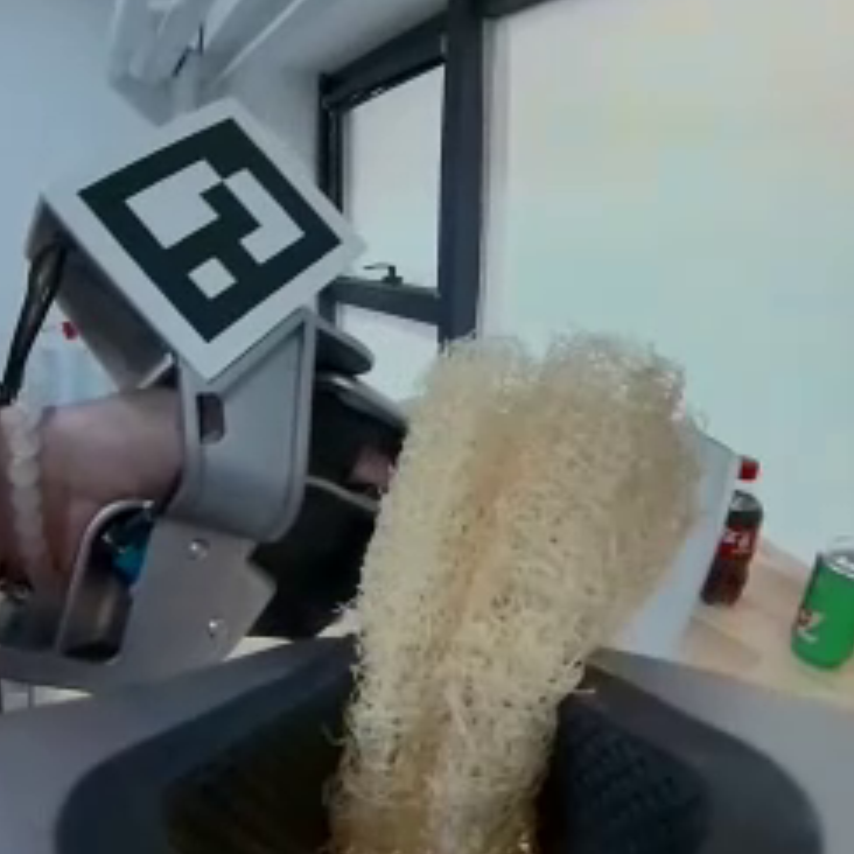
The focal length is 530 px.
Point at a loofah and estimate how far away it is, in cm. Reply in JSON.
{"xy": [547, 481], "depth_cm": 8.8}
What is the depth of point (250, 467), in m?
0.119
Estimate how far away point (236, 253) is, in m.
0.127
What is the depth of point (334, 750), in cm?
8.4
